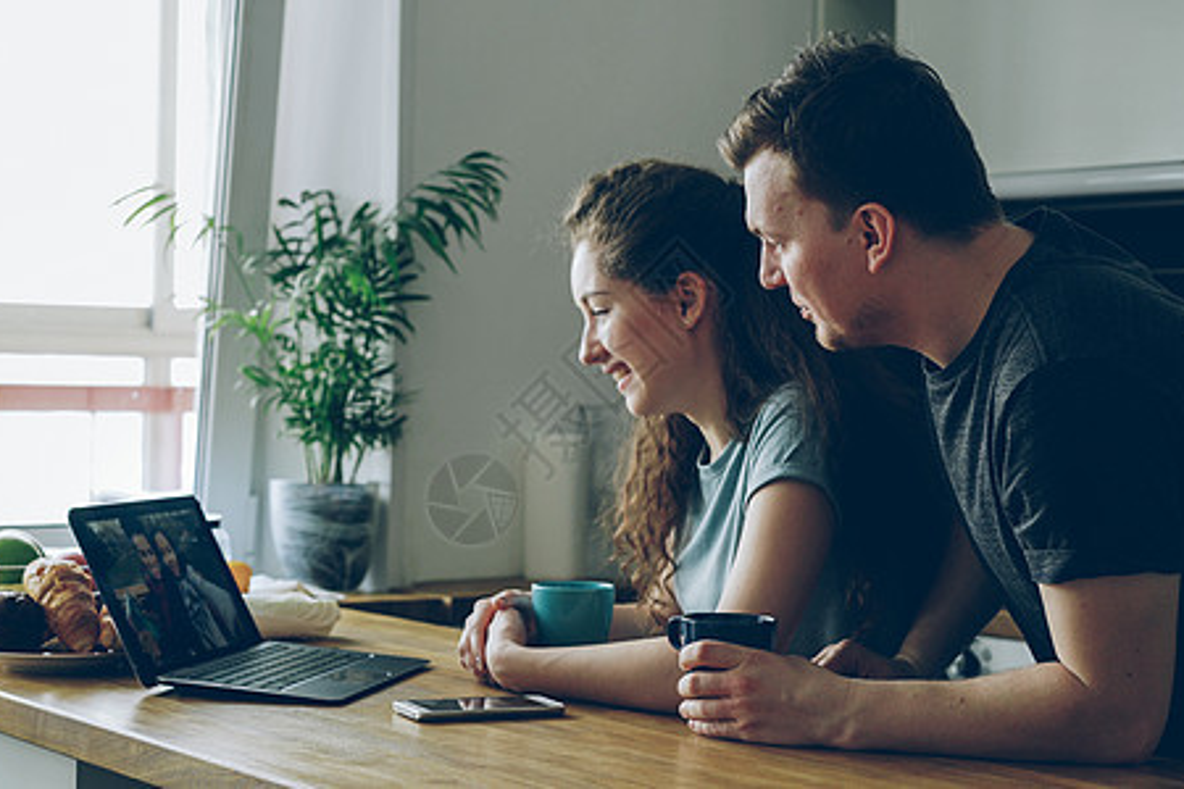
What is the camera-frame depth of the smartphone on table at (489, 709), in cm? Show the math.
Edge pixels: (393, 712), (564, 705)
True span parallel to the image plane ≈ 17.3 cm
Span in the image = √((564 − 393)² + (712 − 705)²) = 171 px
Focal length ≈ 1560 px
Distance = focal length × true span ÷ span in the image = 1560 × 17.3 ÷ 171 = 157.8 cm
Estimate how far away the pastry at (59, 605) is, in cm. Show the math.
Edge pixels: (42, 560), (93, 651)
True span parallel to the image plane ≈ 12.4 cm
Span in the image = √((93 − 42)² + (651 − 560)²) = 104 px
Distance = focal length × true span ÷ span in the image = 1560 × 12.4 ÷ 104 = 186.0 cm
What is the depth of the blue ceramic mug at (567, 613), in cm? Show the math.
Edge pixels: (530, 603), (615, 603)
True span parallel to the image plane ≈ 9.7 cm
Span in the image = 615 − 530 = 85 px
Distance = focal length × true span ÷ span in the image = 1560 × 9.7 ÷ 85 = 178.0 cm
